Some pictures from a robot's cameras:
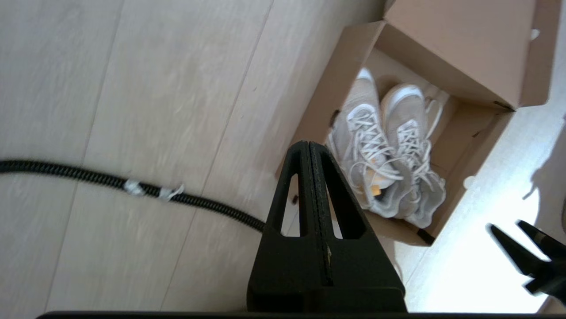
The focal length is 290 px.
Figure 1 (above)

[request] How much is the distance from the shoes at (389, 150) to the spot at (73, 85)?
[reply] It comes to 539 mm.
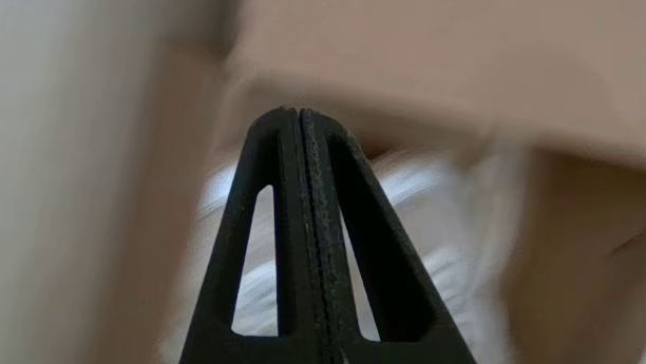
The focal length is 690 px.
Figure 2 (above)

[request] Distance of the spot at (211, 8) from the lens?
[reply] Approximately 381 mm.
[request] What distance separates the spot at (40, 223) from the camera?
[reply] Looks like 388 mm.
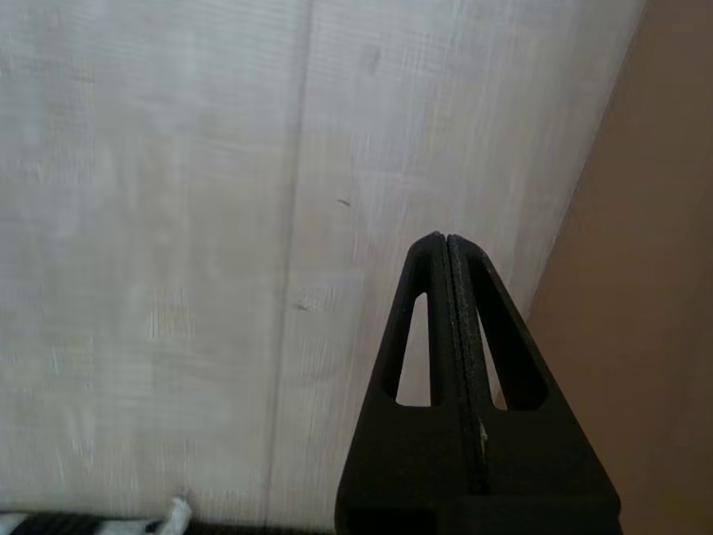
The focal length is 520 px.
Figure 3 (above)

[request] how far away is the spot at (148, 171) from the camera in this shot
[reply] Around 209 mm.
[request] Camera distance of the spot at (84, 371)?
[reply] Looks like 247 mm.
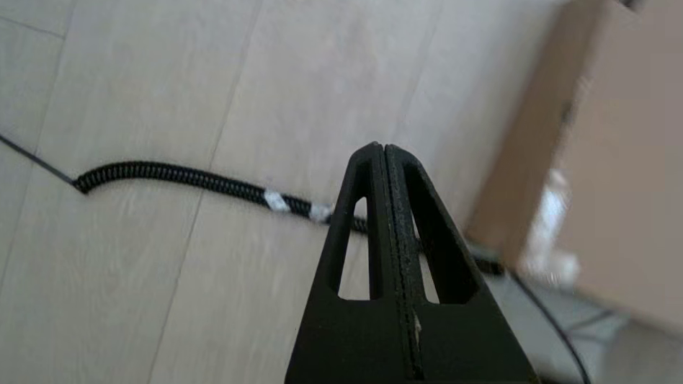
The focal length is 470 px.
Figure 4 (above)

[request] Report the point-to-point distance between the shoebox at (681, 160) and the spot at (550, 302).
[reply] Close to 235 mm.
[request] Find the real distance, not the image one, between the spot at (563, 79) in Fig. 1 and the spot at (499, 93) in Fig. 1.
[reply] That's roughly 280 mm.
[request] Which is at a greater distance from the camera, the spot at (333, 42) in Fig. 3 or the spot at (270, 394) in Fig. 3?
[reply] I think the spot at (270, 394) in Fig. 3.
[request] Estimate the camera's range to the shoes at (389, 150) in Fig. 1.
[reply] The shoes at (389, 150) in Fig. 1 sits about 516 mm away.
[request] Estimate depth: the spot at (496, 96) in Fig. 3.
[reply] About 196 mm.
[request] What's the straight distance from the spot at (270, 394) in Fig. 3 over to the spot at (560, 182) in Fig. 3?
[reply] Roughly 164 mm.
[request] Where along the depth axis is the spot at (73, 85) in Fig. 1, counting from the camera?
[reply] The depth is 451 mm.
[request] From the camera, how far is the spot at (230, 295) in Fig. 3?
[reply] About 231 mm.
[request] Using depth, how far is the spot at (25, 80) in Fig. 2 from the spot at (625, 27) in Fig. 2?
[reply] My estimate is 317 mm.
